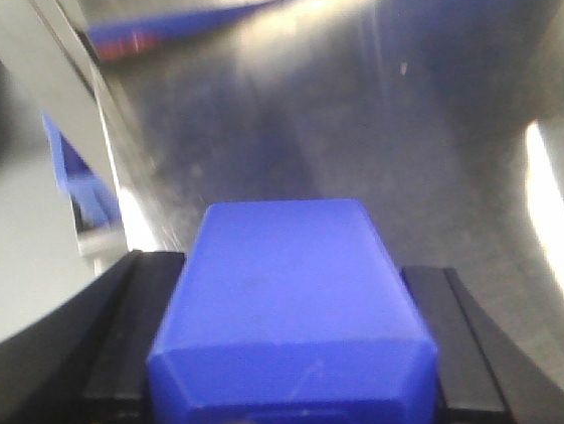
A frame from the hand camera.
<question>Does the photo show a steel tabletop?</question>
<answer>Yes</answer>
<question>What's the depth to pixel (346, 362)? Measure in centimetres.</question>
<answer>7.3</answer>
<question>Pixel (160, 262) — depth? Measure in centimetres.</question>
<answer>11.3</answer>
